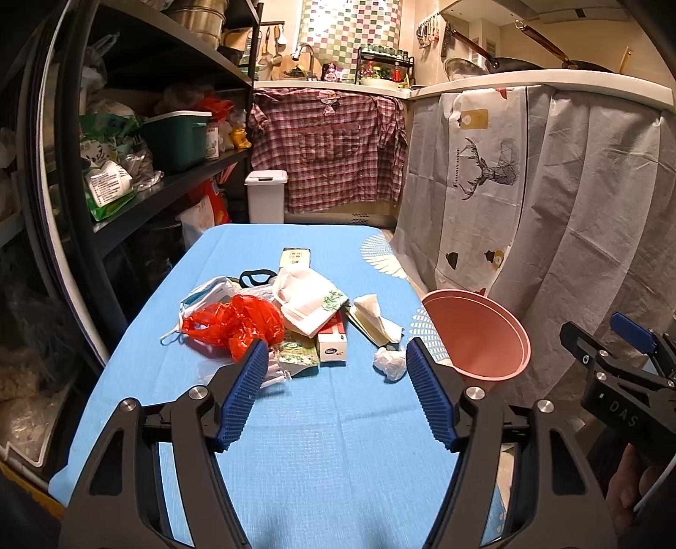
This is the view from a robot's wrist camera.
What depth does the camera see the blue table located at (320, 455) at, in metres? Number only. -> 0.20
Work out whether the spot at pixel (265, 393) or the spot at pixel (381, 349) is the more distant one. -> spot at pixel (381, 349)
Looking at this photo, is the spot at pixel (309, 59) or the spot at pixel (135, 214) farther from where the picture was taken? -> spot at pixel (309, 59)
